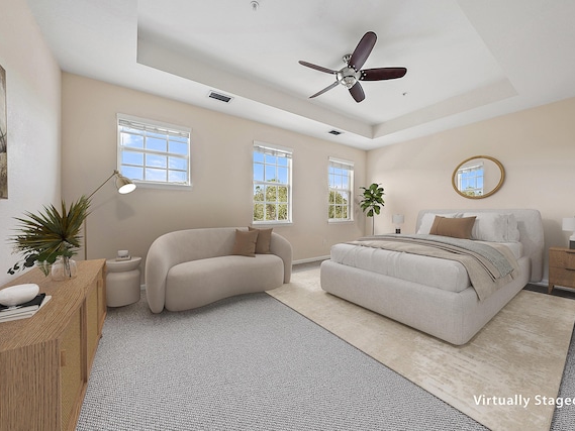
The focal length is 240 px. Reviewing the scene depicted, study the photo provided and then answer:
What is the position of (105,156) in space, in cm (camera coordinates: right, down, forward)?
(-229, -74, 316)

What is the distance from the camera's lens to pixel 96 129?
3.10 meters

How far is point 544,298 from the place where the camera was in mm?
2770

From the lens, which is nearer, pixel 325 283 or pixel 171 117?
pixel 325 283

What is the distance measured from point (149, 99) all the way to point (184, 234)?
1.97 m

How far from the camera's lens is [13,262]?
173 centimetres

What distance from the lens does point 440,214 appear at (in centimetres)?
427

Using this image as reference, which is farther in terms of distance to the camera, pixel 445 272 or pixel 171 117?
pixel 171 117

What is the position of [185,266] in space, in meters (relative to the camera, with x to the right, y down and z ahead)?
(-1.12, 0.57, 2.71)

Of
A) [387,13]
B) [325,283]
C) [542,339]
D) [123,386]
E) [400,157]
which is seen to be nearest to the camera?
[123,386]

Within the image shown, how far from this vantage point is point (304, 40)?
2686 millimetres

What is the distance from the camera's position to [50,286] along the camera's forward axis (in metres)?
1.53

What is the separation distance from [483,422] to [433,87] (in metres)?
4.01

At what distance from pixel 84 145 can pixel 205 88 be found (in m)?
1.62

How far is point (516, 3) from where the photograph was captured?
5.89 feet

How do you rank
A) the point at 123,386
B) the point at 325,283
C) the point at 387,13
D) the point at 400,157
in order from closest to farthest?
1. the point at 123,386
2. the point at 387,13
3. the point at 325,283
4. the point at 400,157

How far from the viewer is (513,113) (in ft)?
12.2

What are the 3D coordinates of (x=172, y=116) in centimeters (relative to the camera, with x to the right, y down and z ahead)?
(-166, -144, 358)

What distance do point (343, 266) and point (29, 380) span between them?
98.4 inches

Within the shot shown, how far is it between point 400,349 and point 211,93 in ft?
12.0

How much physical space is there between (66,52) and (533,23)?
4.43 metres

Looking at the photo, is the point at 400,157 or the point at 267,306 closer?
the point at 267,306

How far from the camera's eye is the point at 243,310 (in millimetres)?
2660
